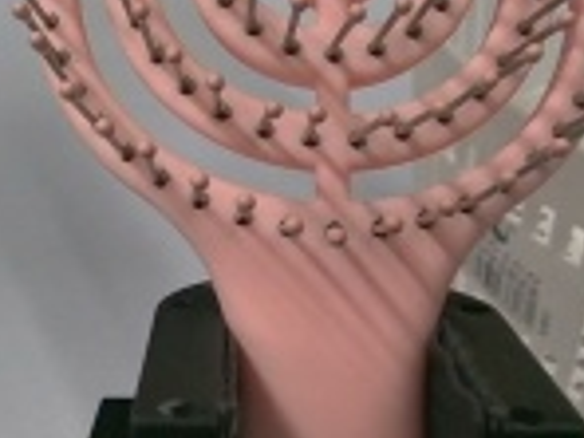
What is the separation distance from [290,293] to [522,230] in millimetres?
120

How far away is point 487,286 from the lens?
0.207 metres

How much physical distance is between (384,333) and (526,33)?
0.031 meters

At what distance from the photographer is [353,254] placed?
75 millimetres

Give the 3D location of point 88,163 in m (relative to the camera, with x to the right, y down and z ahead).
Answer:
(-0.079, -0.021, 0.332)

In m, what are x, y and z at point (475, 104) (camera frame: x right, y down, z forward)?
(0.016, -0.010, 0.079)

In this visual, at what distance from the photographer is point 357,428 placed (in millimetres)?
74

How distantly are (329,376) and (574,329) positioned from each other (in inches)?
5.01

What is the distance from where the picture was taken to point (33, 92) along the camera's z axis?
1.213 feet

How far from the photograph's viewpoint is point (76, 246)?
11.73 inches

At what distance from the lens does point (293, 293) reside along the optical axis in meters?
0.075

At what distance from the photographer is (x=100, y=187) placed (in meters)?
0.321

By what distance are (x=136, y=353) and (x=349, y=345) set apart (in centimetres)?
19.7

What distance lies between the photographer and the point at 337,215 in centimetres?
7.5
